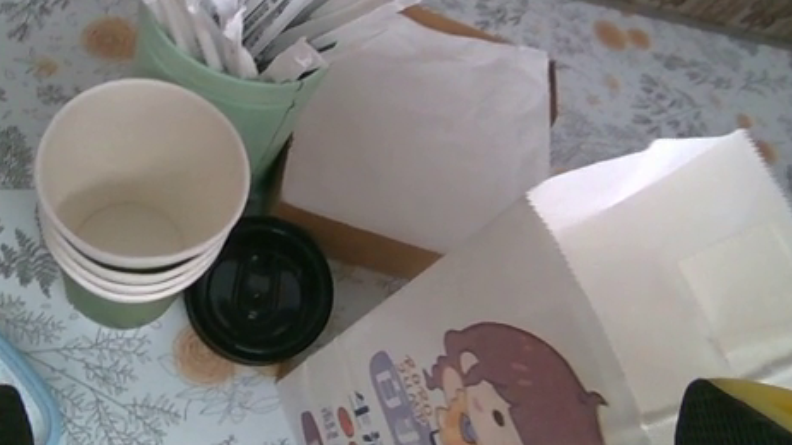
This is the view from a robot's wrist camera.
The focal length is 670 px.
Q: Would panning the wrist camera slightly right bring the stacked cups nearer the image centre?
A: no
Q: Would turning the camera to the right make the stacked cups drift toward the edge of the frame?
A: yes
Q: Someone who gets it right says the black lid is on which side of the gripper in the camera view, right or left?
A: left
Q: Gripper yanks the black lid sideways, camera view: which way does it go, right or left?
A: right
